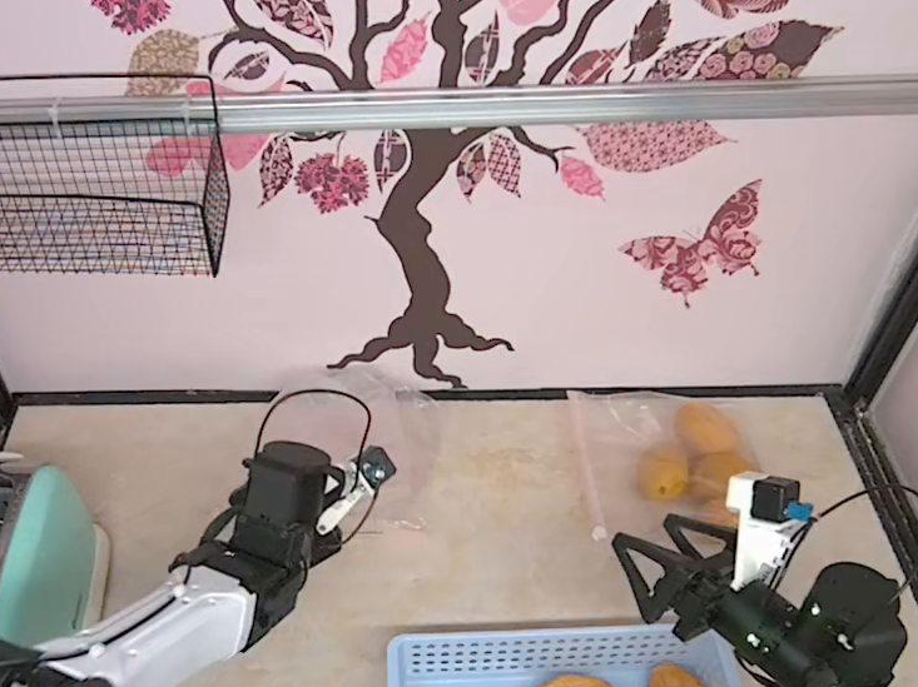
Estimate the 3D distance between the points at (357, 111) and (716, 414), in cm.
57.1
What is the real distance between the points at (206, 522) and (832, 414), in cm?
90.2
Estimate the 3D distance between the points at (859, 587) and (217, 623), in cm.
45.8
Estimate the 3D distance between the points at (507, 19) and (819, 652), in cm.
65.7
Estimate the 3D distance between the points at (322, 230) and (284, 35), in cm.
23.5
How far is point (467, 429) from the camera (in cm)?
120.1
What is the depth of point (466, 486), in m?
1.142
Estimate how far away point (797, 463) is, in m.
1.172
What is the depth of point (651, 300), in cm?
118.1
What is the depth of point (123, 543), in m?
1.084
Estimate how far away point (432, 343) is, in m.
1.231
